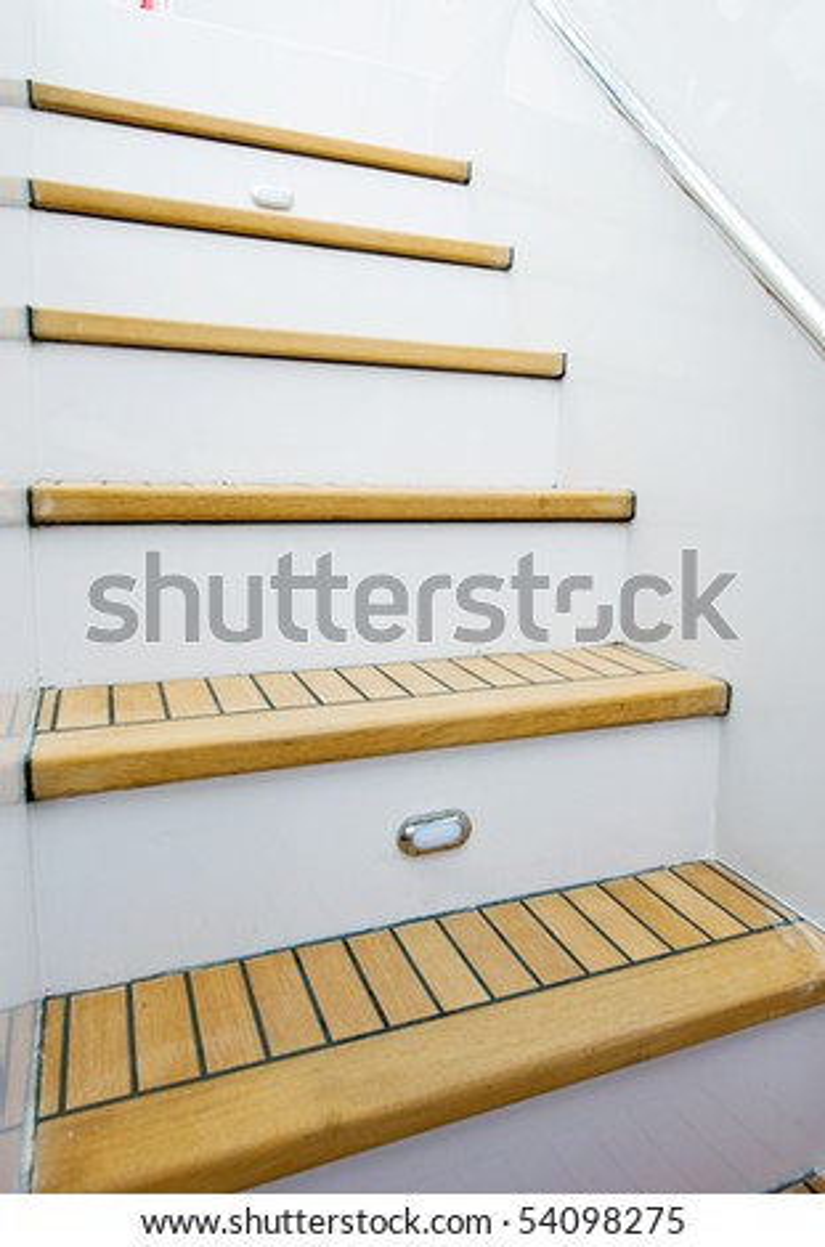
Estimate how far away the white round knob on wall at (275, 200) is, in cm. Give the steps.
Endpoints: (251, 194), (294, 202)
True size ≈ 8.4 cm
Size in pixels = √((294 - 251)² + (202 - 194)²) = 44 px
Focal length ≈ 810 px
Distance from the camera = focal length × true size / size in pixels = 810 × 8.4 / 44 = 154.6 cm
